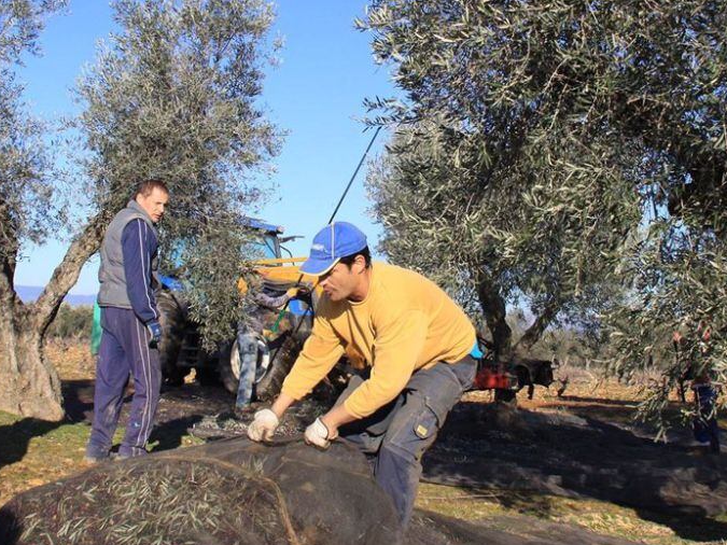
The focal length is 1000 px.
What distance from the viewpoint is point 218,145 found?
1120 cm

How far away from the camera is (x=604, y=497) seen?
9.74 metres

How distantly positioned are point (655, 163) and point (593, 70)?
80 centimetres

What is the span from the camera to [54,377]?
10.8m

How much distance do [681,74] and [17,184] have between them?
268 inches

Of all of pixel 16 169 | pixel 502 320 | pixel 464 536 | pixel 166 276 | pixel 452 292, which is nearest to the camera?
pixel 464 536

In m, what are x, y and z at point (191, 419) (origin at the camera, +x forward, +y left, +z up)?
(11.56, 2.00, -1.70)

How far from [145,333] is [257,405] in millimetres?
5829

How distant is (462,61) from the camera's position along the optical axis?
7286mm

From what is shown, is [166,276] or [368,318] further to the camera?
[166,276]

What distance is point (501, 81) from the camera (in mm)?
7028

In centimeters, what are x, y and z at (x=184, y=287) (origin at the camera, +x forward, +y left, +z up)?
(1219, 219, -18)

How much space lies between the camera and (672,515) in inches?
367

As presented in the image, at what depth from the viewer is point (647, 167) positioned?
22.8ft

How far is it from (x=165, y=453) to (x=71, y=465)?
3.84 metres

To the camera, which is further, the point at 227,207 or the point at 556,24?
the point at 227,207

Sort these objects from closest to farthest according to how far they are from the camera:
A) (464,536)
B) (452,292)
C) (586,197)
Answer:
1. (464,536)
2. (586,197)
3. (452,292)

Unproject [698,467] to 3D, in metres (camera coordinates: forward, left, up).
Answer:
(10.39, -3.41, -1.99)

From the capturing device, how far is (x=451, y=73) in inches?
289

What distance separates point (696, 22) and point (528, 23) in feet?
3.60

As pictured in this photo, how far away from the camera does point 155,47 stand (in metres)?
11.3

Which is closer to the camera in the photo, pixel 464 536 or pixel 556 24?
pixel 464 536

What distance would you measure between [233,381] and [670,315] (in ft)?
32.0
